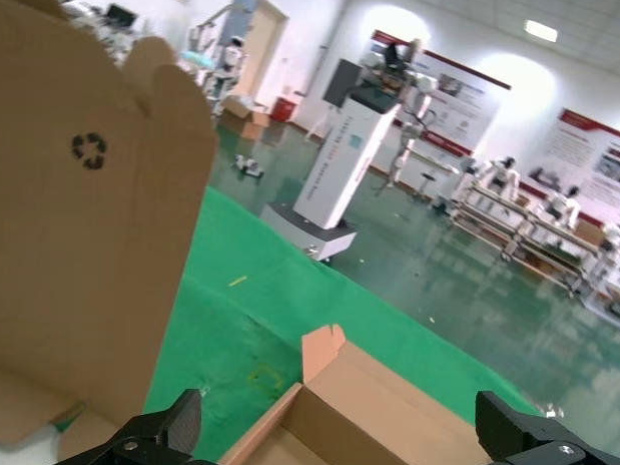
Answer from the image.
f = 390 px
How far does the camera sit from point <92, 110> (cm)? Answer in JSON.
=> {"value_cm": 21.4}
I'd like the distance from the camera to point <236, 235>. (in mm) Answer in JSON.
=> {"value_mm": 762}
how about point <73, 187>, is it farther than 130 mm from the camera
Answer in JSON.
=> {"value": true}
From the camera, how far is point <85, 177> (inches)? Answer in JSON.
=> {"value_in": 9.1}
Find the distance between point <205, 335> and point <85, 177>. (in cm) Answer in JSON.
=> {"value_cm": 29.2}
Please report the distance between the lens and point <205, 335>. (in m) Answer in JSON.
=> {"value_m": 0.477}
